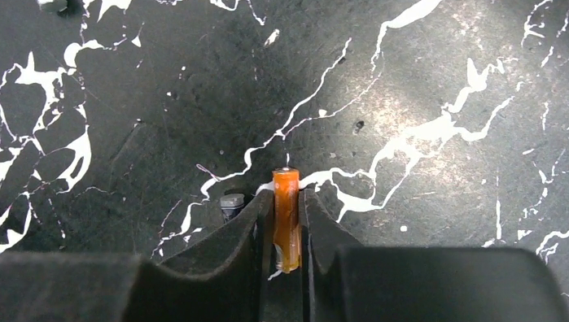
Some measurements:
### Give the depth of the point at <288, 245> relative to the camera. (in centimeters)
Depth: 15 centimeters.

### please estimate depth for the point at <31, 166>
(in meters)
0.16 meters.

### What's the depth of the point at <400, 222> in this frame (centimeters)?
I'd estimate 15 centimeters.

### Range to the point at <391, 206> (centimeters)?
It's roughly 15 centimeters from the lens.

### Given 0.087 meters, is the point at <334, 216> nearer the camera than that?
no

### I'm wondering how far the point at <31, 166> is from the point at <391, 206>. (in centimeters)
Best guess: 16 centimeters.

